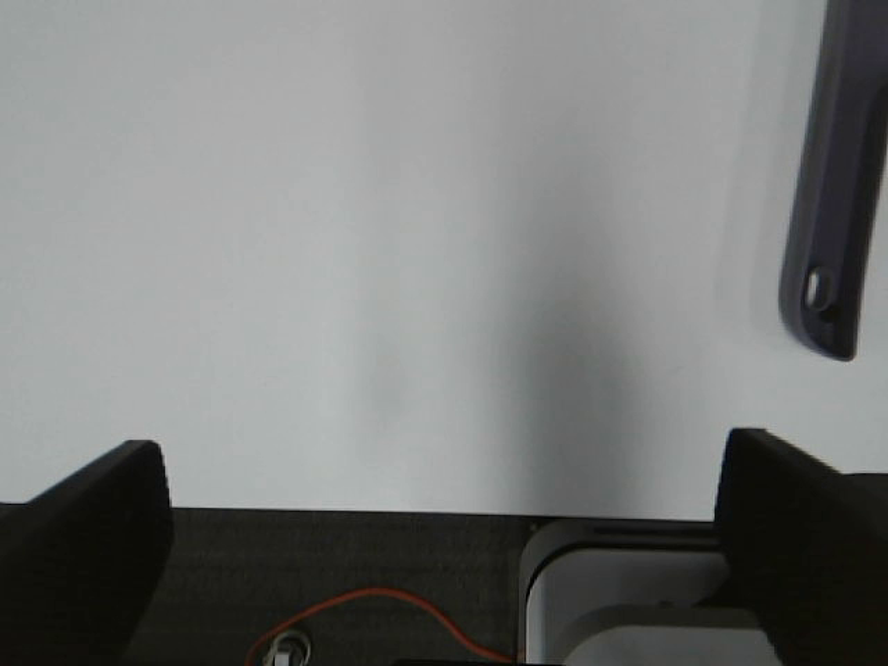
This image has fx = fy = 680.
The dustpan handle at (835,179), left of the hand or right of it? right
Compute the distance along the gripper's forward axis from the finger tips to the dustpan handle at (835,179). Measure in metres. about 0.230 m
To aim straight at the dustpan handle at (835,179), how far up or down in the gripper frame should the gripper travel, in metres? up by 0.009 m
